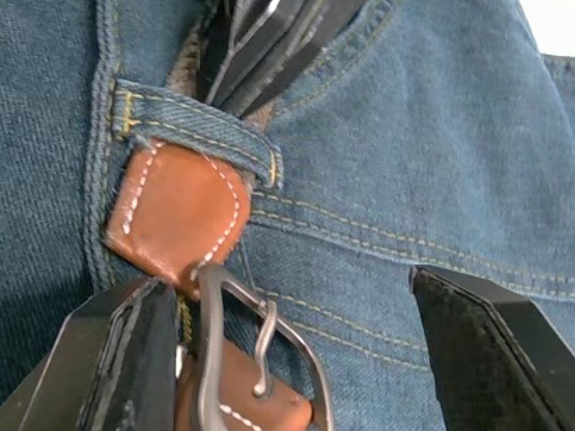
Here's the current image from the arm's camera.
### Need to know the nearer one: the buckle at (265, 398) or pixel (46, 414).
Pixel (46, 414)

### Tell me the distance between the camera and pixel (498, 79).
24.5 cm

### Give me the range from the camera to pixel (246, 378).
11.0 cm

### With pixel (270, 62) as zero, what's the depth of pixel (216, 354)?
-2.9 cm

